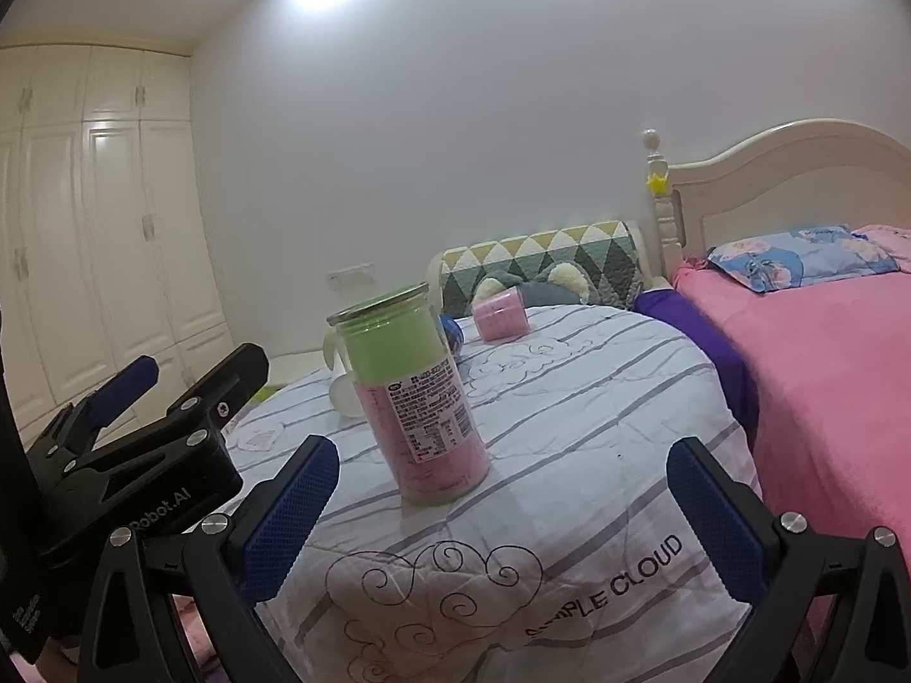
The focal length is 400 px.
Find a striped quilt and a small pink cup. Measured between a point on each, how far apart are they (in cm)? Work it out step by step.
Striped quilt: pixel (569, 584), depth ≈ 17.6 cm
Small pink cup: pixel (498, 316), depth ≈ 52.9 cm
Difference across the image ≈ 15.7 cm
Depth difference = 52.9 - 17.6 = 35.3 cm
Total distance = √(difference across the image² + depth difference²) = √(15.7² + 35.3²) = 38.6 cm
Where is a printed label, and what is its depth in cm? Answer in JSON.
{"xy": [431, 408], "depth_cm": 22.3}
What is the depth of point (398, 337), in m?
0.214
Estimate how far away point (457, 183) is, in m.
1.403
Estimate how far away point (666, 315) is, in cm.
91.3
